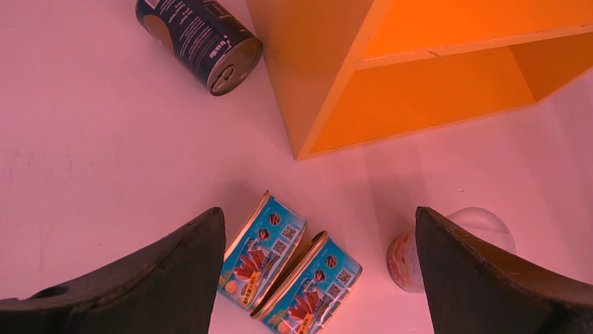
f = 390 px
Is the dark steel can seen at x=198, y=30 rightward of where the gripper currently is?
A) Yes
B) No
B
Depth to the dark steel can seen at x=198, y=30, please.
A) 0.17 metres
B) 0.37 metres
B
